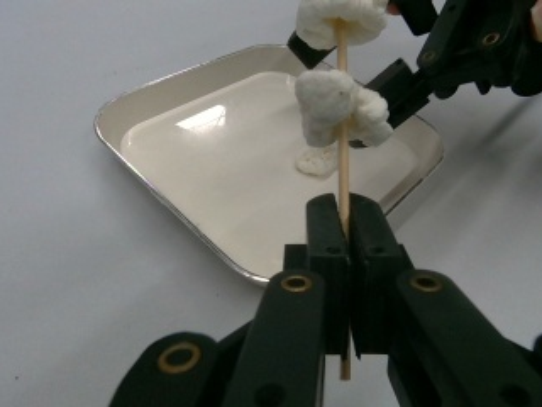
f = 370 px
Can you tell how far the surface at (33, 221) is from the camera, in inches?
About 6.8 in
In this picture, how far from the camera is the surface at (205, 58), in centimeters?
About 27.8 cm
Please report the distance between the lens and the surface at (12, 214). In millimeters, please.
About 175 mm
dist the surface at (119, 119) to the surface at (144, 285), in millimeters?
About 99 mm
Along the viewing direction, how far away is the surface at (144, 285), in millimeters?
About 156 mm
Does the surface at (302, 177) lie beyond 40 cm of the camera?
No
